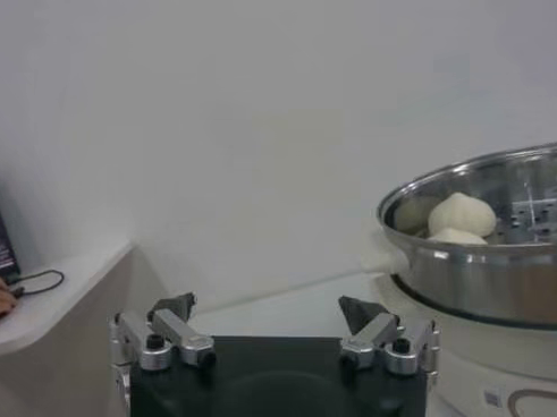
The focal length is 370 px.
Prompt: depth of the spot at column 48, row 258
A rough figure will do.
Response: 79 cm

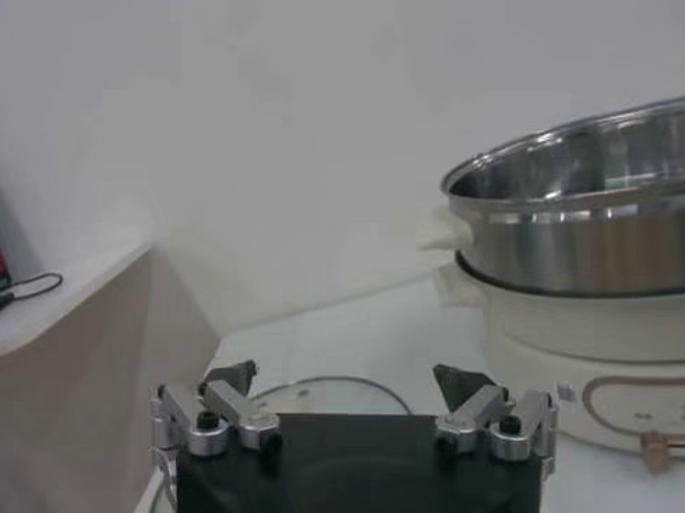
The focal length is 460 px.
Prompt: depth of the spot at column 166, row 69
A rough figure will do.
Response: 69 cm

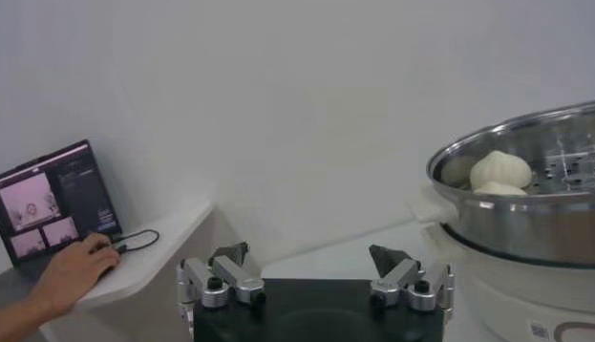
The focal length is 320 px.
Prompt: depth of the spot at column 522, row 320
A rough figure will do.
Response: 35 cm

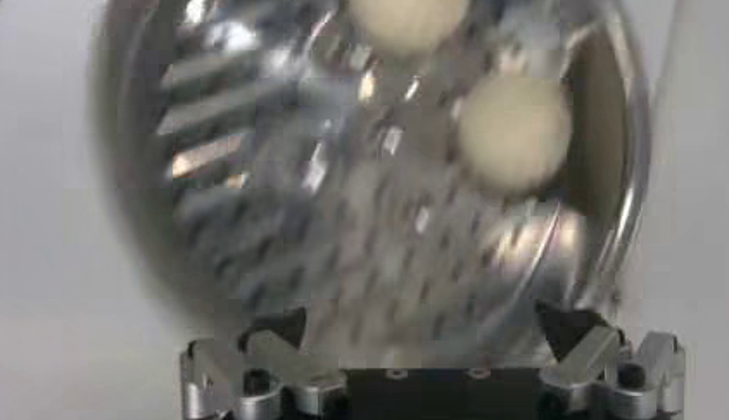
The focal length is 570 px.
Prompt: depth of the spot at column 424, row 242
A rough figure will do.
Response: 36 cm

